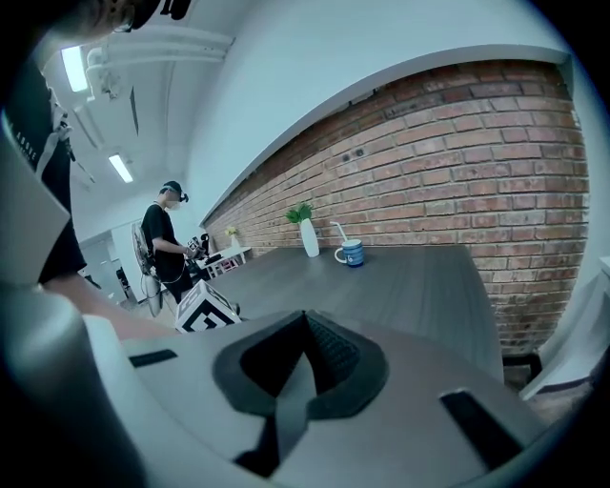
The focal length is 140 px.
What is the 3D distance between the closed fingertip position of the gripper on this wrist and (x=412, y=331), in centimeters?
27.1

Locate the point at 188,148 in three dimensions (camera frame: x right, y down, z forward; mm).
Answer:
(-2500, -1990, 2268)

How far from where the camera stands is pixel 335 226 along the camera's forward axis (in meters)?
0.80

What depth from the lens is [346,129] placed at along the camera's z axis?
1.851 feet

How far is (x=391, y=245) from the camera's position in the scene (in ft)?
2.02

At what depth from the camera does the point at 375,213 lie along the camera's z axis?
0.63 meters

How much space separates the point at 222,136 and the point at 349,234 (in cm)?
146.0

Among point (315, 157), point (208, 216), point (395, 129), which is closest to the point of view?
point (395, 129)

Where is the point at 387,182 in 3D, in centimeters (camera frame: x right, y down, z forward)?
(35.5, -24.8, 54.1)

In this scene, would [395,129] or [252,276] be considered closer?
[395,129]

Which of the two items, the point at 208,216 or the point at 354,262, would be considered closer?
the point at 354,262

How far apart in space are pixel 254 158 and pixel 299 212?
543 millimetres

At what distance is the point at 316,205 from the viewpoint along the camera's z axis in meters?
0.84

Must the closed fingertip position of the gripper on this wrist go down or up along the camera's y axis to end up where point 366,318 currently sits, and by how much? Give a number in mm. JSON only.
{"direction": "down", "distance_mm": 125}

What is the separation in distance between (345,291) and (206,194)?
2.46m

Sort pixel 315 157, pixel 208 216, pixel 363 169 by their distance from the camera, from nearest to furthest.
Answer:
1. pixel 363 169
2. pixel 315 157
3. pixel 208 216

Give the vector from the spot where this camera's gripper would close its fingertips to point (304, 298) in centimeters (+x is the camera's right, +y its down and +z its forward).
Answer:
(0.7, 13.2, 32.9)

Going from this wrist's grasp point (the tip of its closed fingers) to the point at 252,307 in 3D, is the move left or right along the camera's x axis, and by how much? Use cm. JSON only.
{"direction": "left", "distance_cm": 17.5}

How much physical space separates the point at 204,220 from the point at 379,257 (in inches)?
144.57

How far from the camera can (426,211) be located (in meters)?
0.47

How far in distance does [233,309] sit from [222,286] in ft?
1.99

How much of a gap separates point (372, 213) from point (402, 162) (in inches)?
10.29

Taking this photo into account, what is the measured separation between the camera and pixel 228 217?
1.94 metres

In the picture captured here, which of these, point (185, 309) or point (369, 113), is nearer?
point (185, 309)

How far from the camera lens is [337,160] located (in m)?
0.66

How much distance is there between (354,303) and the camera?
35.2 cm

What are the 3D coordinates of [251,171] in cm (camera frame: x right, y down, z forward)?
(-43.7, -57.0, 107.3)
